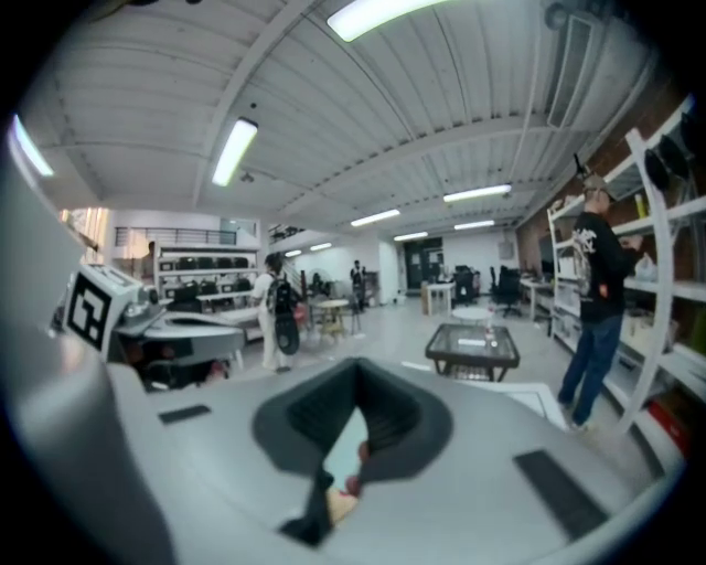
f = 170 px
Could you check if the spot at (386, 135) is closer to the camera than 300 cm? Yes.
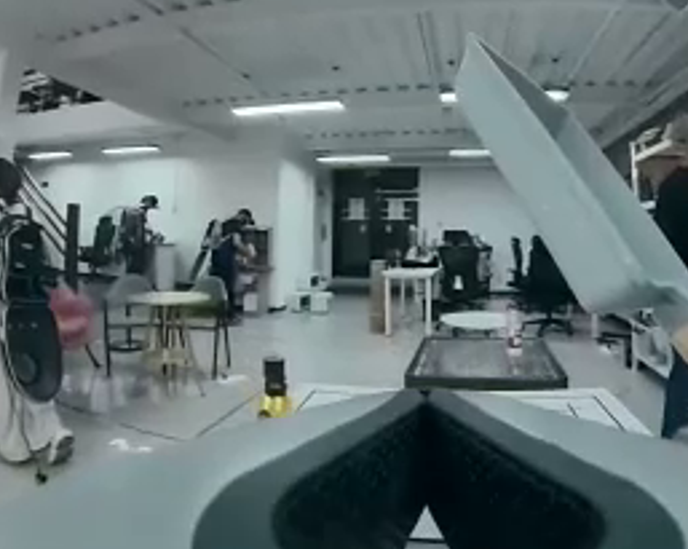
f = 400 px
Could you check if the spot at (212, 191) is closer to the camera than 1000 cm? Yes.
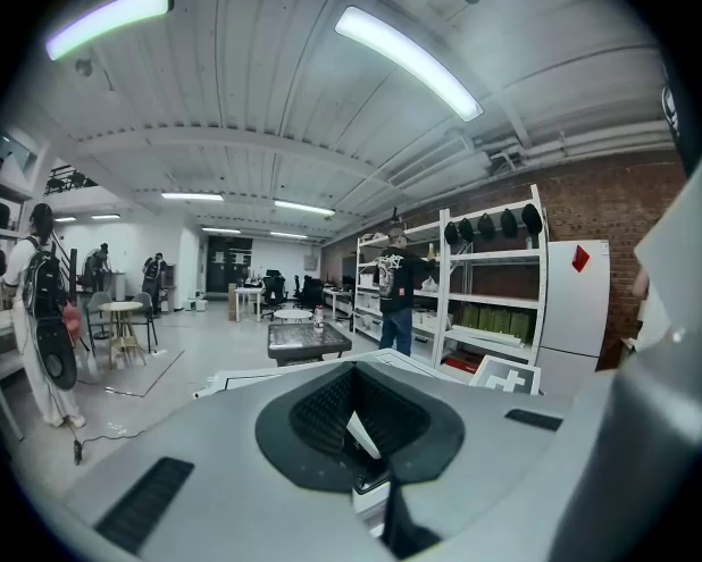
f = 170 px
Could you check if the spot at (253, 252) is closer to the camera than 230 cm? No.
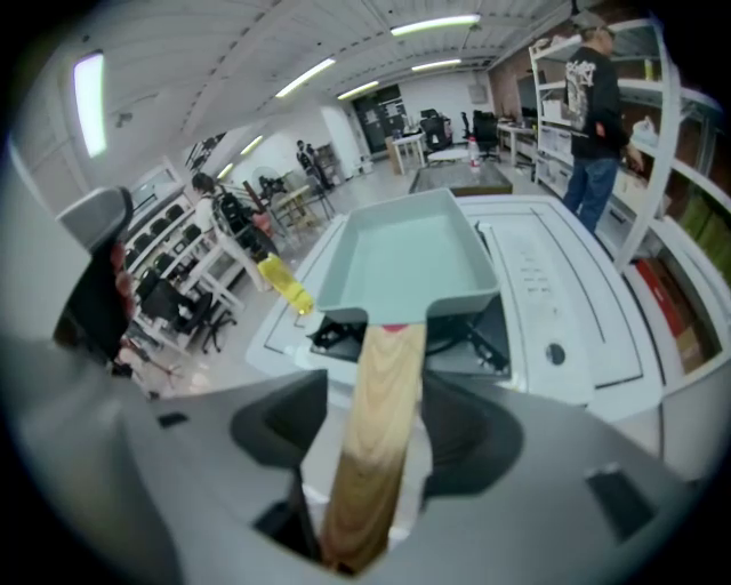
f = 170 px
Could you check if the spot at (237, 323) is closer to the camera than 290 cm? Yes.
